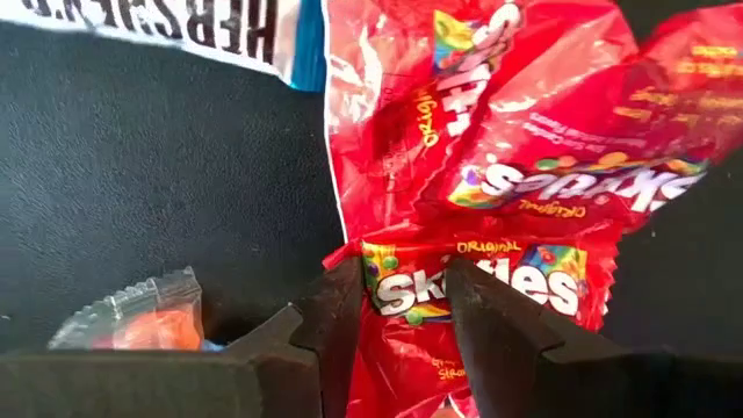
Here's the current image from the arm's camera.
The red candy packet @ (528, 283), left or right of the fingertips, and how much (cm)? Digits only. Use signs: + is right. 3.2
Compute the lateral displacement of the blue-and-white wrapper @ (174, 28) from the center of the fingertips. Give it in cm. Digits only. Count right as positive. -5.2
